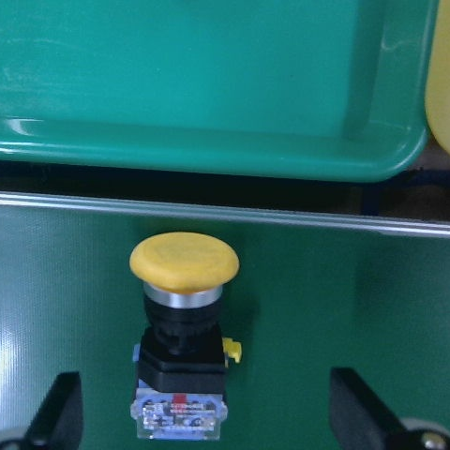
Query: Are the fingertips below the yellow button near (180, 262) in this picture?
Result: yes
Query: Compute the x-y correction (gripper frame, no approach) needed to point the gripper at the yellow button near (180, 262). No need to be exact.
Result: 1 centimeter left, 4 centimeters up
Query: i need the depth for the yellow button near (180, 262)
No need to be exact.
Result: 15 centimeters
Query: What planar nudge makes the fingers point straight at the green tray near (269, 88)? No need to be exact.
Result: 4 centimeters right, 12 centimeters up
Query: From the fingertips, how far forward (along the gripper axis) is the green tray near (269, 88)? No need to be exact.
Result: 8 centimeters
